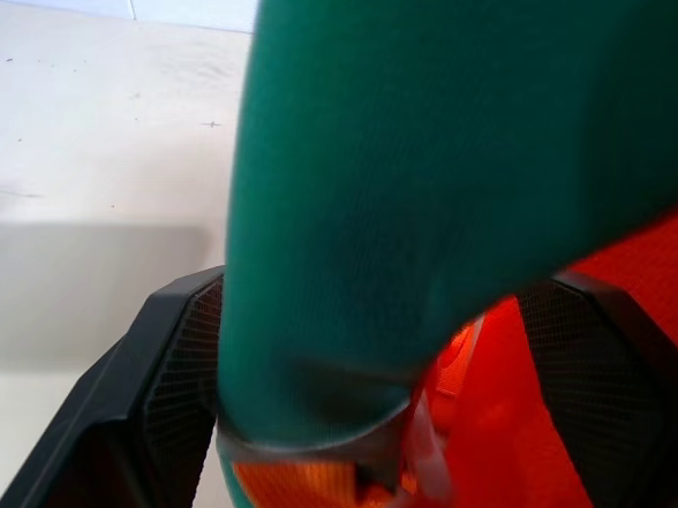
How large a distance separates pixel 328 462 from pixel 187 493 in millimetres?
24

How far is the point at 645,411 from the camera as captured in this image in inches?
2.43

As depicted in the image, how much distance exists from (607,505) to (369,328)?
0.158 ft

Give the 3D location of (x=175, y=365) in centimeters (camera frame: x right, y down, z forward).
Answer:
(-2.3, 1.6, 6.5)

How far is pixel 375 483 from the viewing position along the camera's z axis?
0.291 feet

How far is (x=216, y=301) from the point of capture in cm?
8.2

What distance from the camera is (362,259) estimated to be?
5.7 centimetres

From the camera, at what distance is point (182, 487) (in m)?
0.068

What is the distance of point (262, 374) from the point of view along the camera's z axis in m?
0.068

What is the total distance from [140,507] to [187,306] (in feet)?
0.094

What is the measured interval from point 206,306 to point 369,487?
4.8cm

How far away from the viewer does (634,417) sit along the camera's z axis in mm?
64

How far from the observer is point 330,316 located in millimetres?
61

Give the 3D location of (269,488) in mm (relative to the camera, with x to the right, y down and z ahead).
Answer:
(-13, 44, 85)

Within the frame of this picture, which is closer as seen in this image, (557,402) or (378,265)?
(378,265)

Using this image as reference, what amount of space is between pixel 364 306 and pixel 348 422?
2.5cm

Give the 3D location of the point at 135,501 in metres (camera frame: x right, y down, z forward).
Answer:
(-0.028, 0.034, 0.062)

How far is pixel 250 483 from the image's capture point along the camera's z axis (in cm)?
8.4
